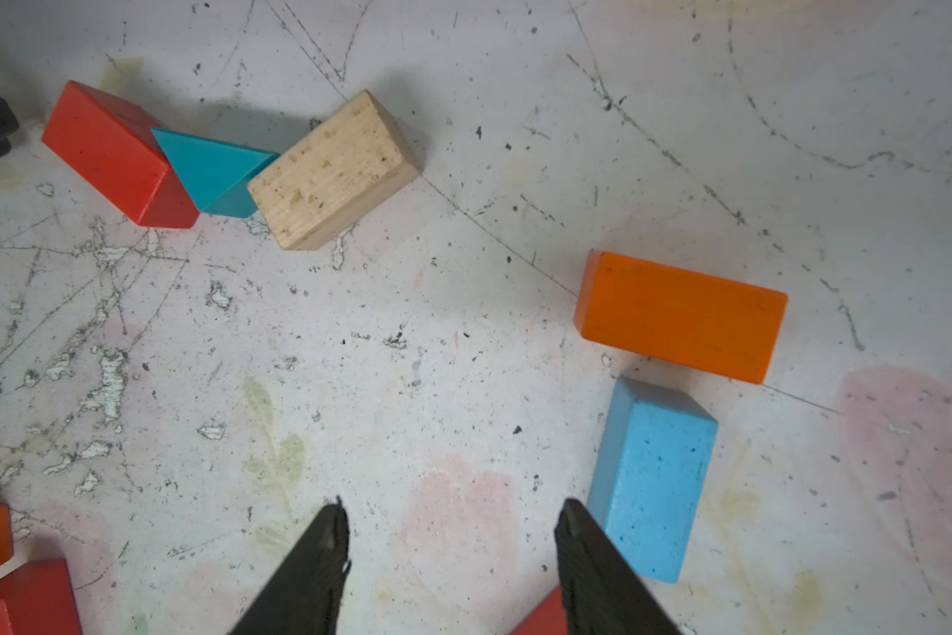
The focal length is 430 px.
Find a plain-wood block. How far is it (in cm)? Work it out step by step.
Location: (349, 165)
Edge pixels: (267, 224), (396, 128)
Apparent span = √((396 − 267)² + (224 − 128)²) = 161 px
Real span ≈ 6.1 cm
Depth = focal length × real span / apparent span = 430 × 6.1 / 161 = 16.3 cm
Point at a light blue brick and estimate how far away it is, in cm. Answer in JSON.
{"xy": [656, 446], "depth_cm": 14.8}
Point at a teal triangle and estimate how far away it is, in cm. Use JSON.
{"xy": [214, 168], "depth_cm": 16.9}
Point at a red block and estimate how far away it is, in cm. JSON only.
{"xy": [96, 130], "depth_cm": 17.7}
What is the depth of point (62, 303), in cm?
22.3
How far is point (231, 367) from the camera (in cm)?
20.8
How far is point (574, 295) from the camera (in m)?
0.178
